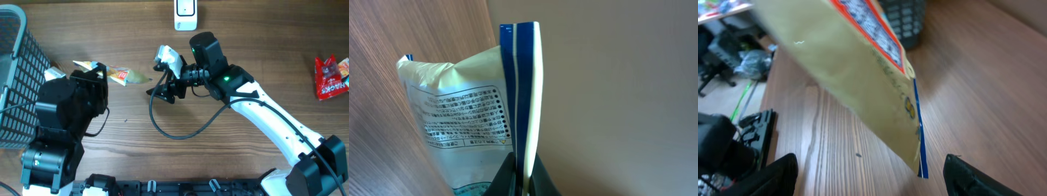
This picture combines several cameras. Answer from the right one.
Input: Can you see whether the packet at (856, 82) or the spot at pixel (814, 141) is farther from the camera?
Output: the spot at pixel (814, 141)
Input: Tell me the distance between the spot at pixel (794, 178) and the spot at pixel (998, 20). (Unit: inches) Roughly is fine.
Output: about 26in
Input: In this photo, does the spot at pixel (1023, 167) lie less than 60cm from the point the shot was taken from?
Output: yes
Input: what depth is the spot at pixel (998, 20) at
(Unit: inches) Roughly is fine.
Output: about 21in
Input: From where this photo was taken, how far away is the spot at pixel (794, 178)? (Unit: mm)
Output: about 92mm
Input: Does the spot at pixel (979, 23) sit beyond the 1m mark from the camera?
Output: no
